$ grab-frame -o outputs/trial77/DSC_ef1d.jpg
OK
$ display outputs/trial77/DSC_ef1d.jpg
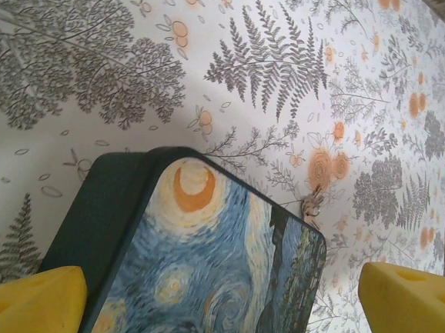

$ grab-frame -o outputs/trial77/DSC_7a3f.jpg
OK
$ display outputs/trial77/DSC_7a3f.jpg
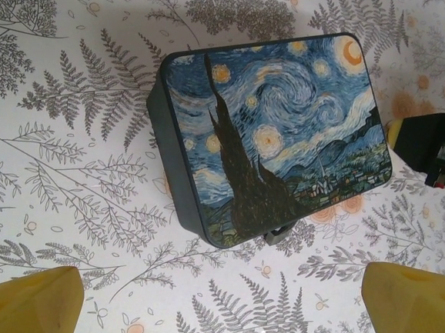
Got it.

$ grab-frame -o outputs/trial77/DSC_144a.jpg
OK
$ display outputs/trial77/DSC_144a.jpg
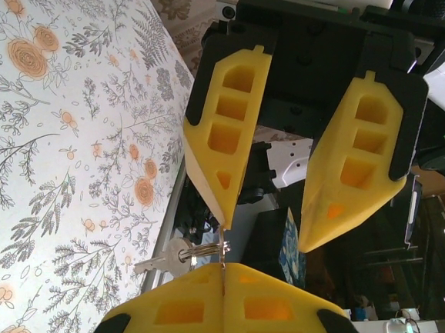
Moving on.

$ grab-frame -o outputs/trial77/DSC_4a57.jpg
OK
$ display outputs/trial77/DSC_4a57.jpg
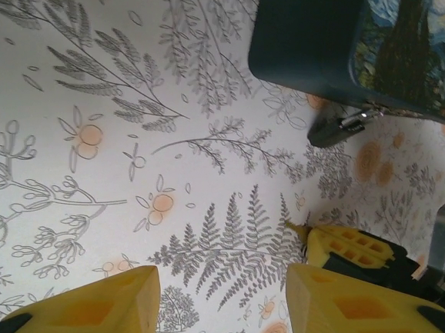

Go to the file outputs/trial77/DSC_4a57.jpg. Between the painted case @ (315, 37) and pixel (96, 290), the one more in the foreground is pixel (96, 290).
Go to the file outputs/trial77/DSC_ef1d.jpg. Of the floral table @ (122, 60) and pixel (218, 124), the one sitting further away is pixel (218, 124).
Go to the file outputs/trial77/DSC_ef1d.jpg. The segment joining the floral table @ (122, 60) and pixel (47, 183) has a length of 0.079 metres.
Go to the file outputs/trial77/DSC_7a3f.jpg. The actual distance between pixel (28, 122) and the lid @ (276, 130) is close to 0.182 metres.
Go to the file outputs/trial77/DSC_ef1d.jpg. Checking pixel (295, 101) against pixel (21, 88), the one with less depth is pixel (21, 88).
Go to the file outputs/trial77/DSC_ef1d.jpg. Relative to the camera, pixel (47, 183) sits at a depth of 0.148 metres.
